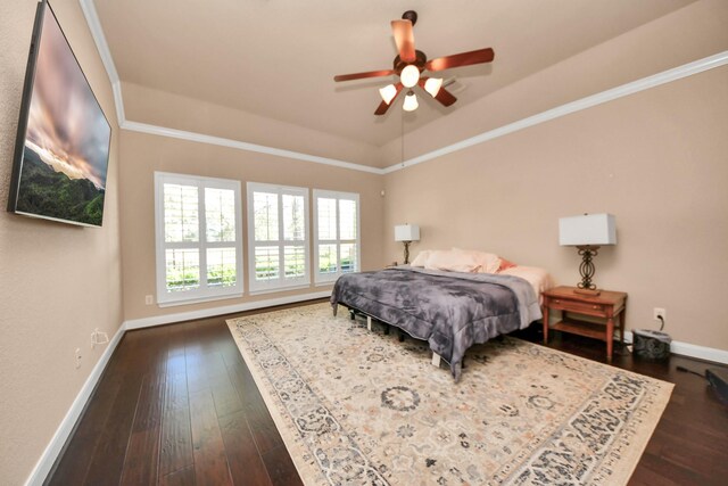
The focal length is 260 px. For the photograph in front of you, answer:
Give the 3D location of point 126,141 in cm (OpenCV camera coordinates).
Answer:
(-317, -135, 342)

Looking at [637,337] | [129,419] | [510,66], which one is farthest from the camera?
[510,66]

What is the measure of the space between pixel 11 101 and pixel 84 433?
6.10ft

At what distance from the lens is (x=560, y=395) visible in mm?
1894

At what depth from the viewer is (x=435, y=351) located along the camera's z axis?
7.19ft

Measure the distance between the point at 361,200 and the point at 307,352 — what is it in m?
3.67

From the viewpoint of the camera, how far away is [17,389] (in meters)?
1.13

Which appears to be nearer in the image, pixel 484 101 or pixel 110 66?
pixel 110 66

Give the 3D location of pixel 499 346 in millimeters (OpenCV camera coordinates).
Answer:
(1473, 1122, 2777)

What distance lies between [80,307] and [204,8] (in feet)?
8.51

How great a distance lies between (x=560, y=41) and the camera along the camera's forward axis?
2574mm

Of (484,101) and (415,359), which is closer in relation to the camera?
(415,359)

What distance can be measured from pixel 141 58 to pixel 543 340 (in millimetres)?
5376

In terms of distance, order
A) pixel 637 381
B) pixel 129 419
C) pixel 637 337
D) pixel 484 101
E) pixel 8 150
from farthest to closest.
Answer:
1. pixel 484 101
2. pixel 637 337
3. pixel 637 381
4. pixel 129 419
5. pixel 8 150

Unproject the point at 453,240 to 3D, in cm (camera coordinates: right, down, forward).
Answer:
(159, -4, 456)

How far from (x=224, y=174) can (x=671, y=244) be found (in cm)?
561

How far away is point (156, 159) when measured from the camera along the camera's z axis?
360 cm

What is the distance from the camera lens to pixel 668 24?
2275 mm

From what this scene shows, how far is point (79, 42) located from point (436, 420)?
374 cm

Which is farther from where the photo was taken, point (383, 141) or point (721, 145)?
point (383, 141)

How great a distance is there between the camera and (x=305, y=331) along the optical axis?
10.6 feet

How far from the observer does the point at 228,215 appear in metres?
4.09

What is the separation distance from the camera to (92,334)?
2.12 metres
